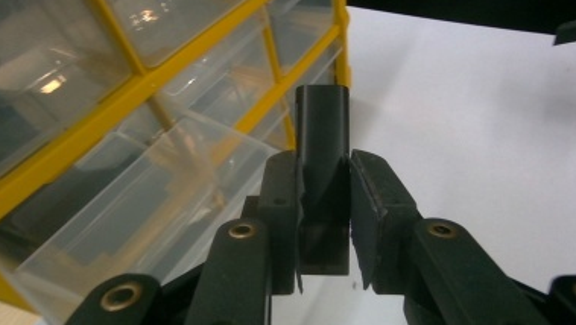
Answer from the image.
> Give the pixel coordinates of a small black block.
(321, 128)
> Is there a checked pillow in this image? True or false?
False.
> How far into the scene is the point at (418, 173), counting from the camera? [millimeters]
384
